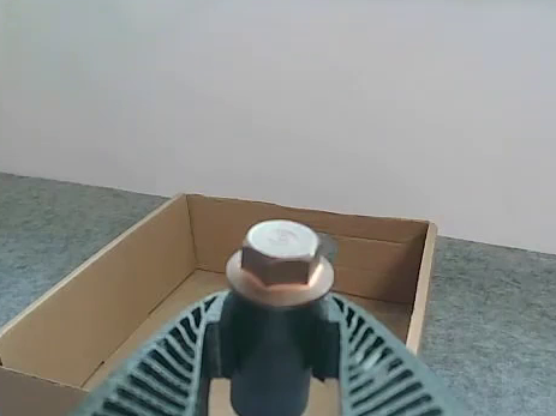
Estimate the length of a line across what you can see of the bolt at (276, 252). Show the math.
True size: about 1.6 cm
Edge pixels: (241, 252), (321, 252)
Size in the image = 321 - 241 = 80 px
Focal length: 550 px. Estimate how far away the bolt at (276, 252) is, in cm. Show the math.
Depth = focal length * true size / size in the image = 550 * 1.6 / 80 = 11.0 cm
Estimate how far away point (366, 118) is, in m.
0.45
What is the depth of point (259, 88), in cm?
47.0
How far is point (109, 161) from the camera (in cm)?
54.8
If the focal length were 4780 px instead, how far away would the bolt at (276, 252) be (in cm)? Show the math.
Depth = focal length * true size / size in the image = 4780 * 1.6 / 80 = 95.6 cm
